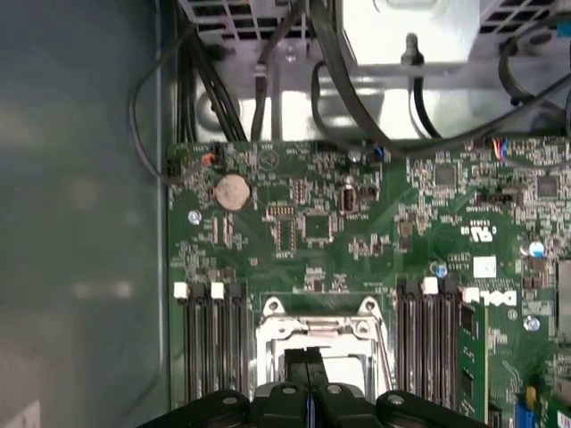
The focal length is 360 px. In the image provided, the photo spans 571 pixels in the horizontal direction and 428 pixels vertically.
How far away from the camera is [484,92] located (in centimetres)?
21.5

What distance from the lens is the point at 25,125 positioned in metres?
0.107

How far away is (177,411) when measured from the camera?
0.096 meters

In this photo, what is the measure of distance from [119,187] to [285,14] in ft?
0.404

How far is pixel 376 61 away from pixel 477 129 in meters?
0.101

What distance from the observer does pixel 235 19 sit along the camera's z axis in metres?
0.191

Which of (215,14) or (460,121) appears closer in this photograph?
(215,14)

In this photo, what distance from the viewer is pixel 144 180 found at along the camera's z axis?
0.187 metres

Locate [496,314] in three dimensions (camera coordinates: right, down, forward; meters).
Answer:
(0.123, 0.056, 0.203)

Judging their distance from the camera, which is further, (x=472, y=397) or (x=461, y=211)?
(x=461, y=211)

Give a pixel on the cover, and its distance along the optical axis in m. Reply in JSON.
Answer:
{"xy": [268, 333], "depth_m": 0.205}

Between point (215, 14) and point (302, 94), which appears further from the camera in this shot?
point (302, 94)

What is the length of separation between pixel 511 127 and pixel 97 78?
0.730ft

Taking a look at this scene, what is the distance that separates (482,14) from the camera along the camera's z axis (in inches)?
7.34

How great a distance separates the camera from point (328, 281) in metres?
0.207

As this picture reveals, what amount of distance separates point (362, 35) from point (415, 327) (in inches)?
6.13

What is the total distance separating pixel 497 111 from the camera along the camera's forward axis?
0.214 metres

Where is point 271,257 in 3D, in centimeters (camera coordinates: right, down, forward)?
(-0.7, 2.3, 20.8)
